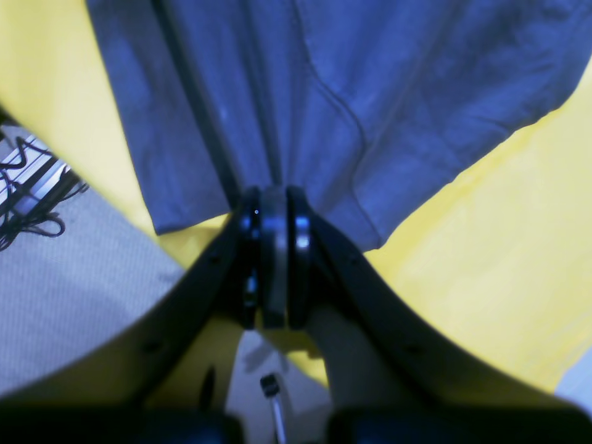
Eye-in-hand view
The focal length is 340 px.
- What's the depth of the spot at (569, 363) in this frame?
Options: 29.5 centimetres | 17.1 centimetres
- 29.5 centimetres
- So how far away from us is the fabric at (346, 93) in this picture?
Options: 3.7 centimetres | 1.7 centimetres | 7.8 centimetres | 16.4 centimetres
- 16.4 centimetres
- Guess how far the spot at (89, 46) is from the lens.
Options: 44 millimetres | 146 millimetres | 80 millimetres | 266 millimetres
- 146 millimetres
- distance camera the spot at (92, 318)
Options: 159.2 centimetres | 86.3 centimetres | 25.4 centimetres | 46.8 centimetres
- 86.3 centimetres
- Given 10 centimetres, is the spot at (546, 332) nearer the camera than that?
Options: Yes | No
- No
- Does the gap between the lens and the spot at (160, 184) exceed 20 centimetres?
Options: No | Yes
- No
